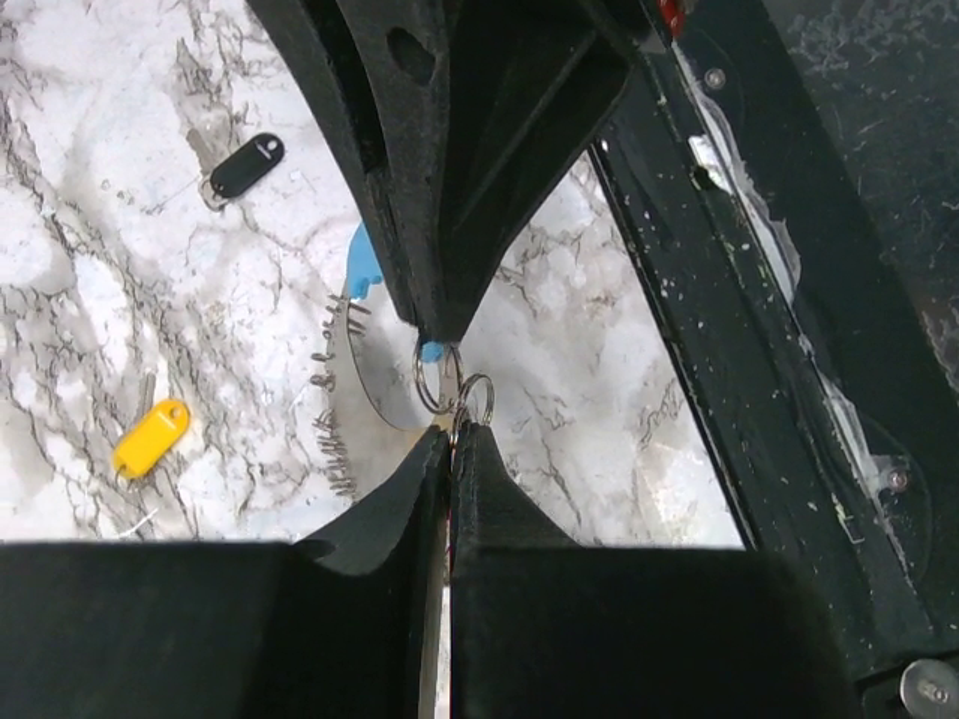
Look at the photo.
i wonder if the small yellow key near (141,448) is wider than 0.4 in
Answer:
yes
